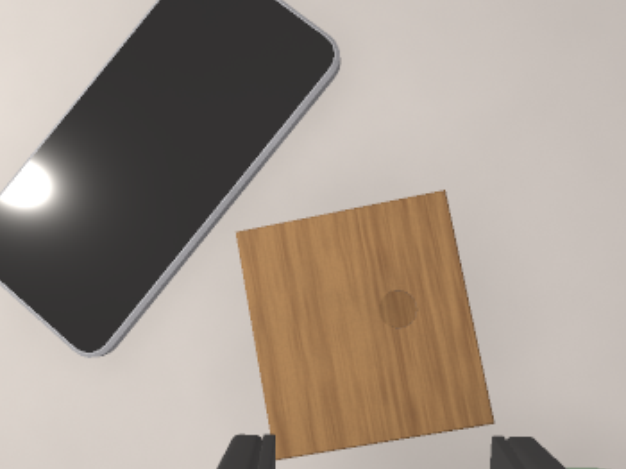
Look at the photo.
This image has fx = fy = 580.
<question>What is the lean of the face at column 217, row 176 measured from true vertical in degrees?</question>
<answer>90</answer>
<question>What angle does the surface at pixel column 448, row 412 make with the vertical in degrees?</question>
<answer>90</answer>
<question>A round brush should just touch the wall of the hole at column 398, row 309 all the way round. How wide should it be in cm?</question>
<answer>1</answer>
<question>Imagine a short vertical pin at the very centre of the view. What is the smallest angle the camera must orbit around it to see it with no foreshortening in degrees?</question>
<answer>81</answer>
